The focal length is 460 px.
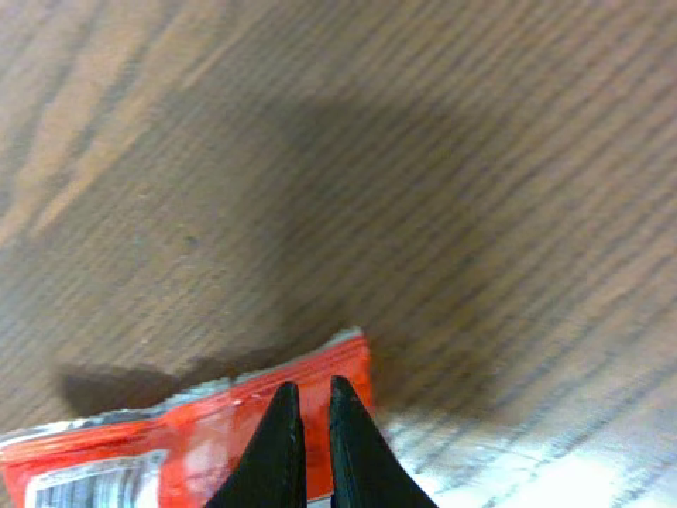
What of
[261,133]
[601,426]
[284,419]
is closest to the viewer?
[284,419]

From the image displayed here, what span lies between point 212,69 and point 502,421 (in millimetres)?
130

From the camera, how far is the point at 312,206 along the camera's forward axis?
132 mm

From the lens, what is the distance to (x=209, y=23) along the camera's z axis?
0.14 meters

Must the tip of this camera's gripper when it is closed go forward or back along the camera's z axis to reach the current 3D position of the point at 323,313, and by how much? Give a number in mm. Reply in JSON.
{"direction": "forward", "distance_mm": 35}

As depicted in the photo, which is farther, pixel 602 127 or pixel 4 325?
pixel 4 325

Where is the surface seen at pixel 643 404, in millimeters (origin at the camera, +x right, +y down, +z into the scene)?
(71, 35, 112)

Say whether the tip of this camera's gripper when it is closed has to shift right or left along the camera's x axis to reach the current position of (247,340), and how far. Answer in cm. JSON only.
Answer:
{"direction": "left", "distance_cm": 1.9}

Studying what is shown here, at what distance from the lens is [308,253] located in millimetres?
131

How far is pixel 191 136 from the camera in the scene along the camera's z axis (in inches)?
5.55

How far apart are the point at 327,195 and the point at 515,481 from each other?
8.8cm

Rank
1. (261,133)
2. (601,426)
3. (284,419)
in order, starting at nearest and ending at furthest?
1. (284,419)
2. (601,426)
3. (261,133)

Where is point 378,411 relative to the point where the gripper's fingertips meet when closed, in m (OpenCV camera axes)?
(0.018, 0.008, 0.031)

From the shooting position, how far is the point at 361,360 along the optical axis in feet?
0.42

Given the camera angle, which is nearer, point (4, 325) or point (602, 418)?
point (602, 418)

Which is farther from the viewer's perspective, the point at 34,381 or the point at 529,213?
the point at 34,381

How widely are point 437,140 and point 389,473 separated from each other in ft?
0.29

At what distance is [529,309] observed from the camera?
118 mm

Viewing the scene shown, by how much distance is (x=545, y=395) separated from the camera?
11.7 centimetres

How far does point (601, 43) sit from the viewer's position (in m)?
0.12

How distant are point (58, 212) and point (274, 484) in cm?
13.5

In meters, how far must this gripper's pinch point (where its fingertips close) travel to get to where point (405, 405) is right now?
0.04

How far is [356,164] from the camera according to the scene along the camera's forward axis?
5.09 inches

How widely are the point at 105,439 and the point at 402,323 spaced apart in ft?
0.33

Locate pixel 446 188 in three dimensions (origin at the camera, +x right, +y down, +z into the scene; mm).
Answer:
(28, -17, 124)

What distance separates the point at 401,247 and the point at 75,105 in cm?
12.2

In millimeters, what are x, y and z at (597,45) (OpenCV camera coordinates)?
(64, -51, 117)
